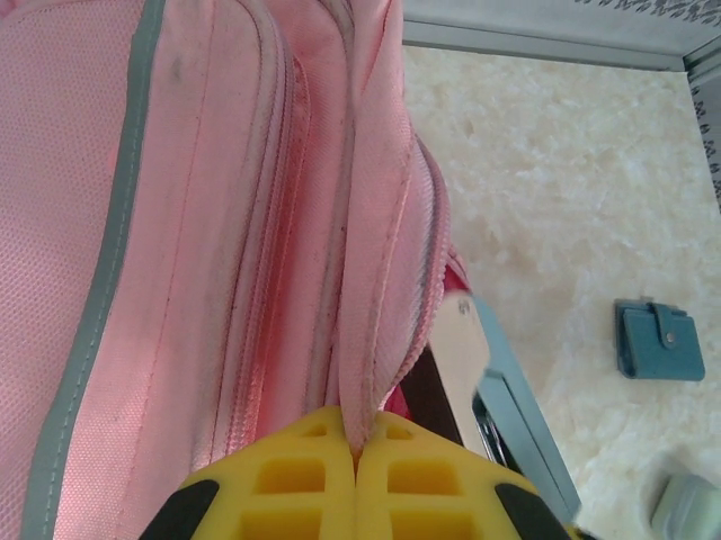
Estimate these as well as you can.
Could you work out the distance between the spot at pixel <507, 79> and the stapler seen at <460, 338>? Use inches. Digits only.
14.3

How far does the stapler seen at <460, 338> lie from the point of view of this shot? Use inches. Digits only.
8.3

30 inches: is the spot at pixel <510, 171> farther than that from the camera? True or false?
False.

Which lies at a shorter distance from the camera: the spot at pixel <365, 213> or the spot at pixel <643, 322>?
spot at pixel <365, 213>

Find the distance between the spot at pixel <447, 452> and the spot at pixel <479, 176>. Use inches. Digits only.
15.5

In terms of distance to the camera, which is greater: the spot at pixel <648, 59> or the spot at pixel <507, 79>?
spot at pixel <648, 59>

The spot at pixel <447, 452> — depth? Use inches. Digits only.
2.9

What's the camera depth reading for the spot at pixel <479, 176>? Use inches. Digits only.
16.9

